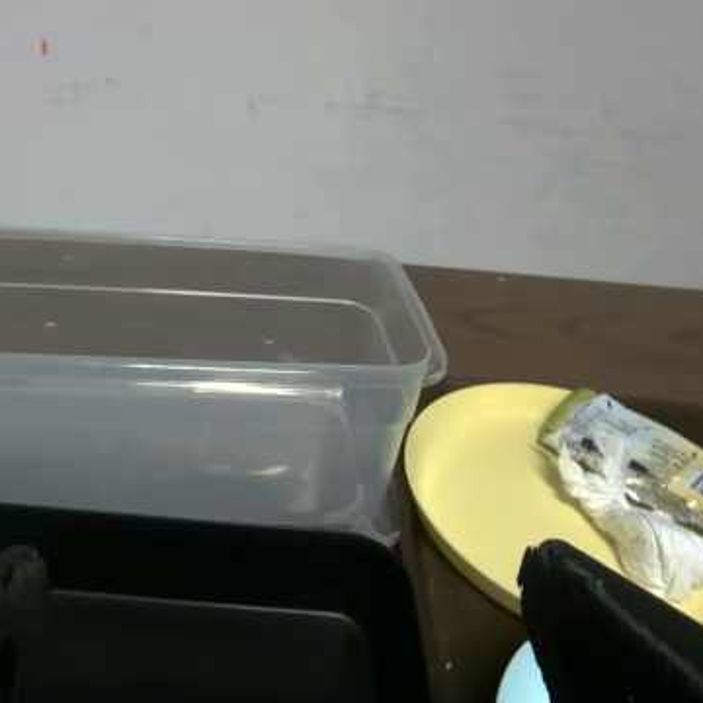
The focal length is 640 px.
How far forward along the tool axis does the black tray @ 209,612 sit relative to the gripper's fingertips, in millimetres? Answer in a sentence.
Depth-wise, along the approach, the black tray @ 209,612 lies in front of the fingers by 124 mm.
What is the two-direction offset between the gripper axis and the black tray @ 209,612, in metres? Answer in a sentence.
The alignment correction needed for the black tray @ 209,612 in the gripper frame is 0.031 m left and 0.147 m down.
